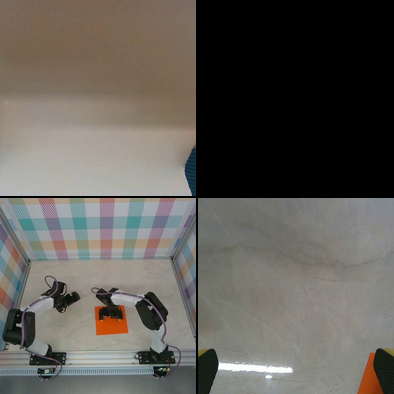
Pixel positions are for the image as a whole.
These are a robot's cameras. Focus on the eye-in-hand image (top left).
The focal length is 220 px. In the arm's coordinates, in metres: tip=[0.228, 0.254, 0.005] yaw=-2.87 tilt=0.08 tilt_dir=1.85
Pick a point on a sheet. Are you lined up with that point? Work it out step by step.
Sheet: at (84, 56)
Where the gripper would land: (84, 160)
Error right in the image ≈ 0.000 m
Error up in the image ≈ 0.051 m
Image right, in the arm's axes = (cos(yaw), sin(yaw)) = (cos(-2.87), sin(-2.87)) = (-0.963, -0.268)
Image up, in the arm's axes = (-sin(yaw), cos(yaw)) = (0.268, -0.963)
Move = error right × image right + error up × image up = 0.000 × (-0.963, -0.268) + 0.051 × (0.268, -0.963) = (0.014, -0.049) m
Goal = tip + move = (0.228, 0.254) + (0.014, -0.049) = (0.242, 0.205) m
Length of the move = √(0.014² + (-0.049)²) = 0.051 m
Lined up (within 0.02 m)? 0.051 ≥ 0.02, so no
